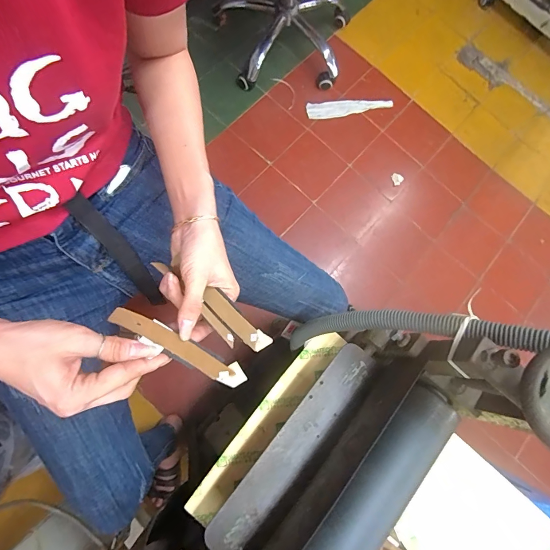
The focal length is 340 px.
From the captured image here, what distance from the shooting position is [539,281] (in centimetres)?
112.4

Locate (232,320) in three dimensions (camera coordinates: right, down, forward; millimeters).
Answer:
(-42, 45, 336)

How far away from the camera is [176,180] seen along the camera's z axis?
357 mm

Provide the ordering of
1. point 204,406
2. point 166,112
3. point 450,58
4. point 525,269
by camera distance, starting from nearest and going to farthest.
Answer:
point 166,112, point 204,406, point 525,269, point 450,58

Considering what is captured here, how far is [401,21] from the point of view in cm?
134.0

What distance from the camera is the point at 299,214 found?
112.6 cm

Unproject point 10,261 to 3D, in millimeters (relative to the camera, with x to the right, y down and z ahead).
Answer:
(-293, -15, 378)

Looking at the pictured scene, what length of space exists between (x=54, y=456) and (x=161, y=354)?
28.4 centimetres

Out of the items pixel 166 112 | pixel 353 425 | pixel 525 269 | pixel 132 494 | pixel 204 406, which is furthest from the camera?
pixel 525 269

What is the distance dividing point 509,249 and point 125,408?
50.05 inches

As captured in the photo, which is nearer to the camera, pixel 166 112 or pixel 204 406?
pixel 166 112

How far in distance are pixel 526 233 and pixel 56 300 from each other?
1.401 metres

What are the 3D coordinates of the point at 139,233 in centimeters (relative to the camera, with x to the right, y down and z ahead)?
(-17.1, -5.2, 43.1)

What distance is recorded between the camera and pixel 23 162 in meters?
0.268

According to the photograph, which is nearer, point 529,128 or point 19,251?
point 19,251

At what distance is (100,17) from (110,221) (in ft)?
0.728

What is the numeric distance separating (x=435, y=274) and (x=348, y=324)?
30.83 inches

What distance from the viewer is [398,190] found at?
46.57 inches

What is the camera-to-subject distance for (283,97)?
3.930ft

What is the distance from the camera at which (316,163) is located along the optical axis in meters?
1.173

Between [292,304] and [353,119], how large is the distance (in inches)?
36.71

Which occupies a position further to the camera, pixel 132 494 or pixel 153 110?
pixel 132 494

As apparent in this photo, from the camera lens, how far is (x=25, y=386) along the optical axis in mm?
251
